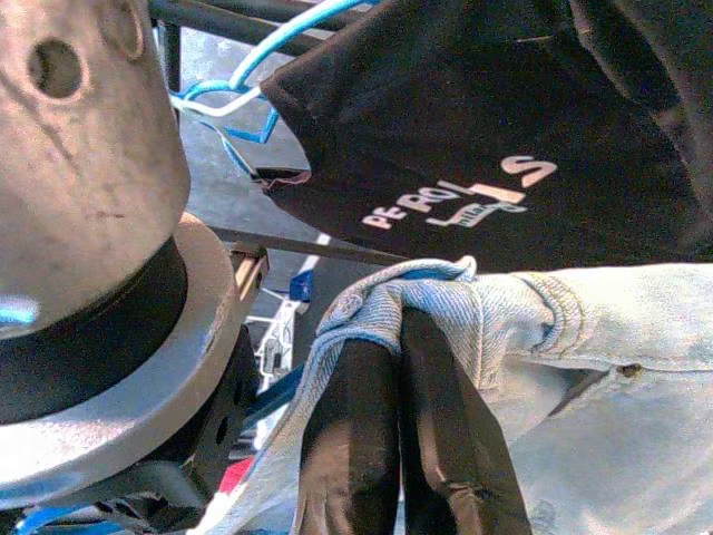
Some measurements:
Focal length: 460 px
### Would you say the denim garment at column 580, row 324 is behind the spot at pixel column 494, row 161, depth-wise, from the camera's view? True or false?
False.

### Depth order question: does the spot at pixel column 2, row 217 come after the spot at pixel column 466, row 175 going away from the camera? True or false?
False.

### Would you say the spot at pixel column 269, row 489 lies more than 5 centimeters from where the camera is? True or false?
True.

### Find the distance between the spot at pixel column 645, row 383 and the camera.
12.3 centimeters.

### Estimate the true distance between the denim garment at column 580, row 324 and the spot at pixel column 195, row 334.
8.7 centimeters.

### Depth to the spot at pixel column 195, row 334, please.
9.2 centimeters.

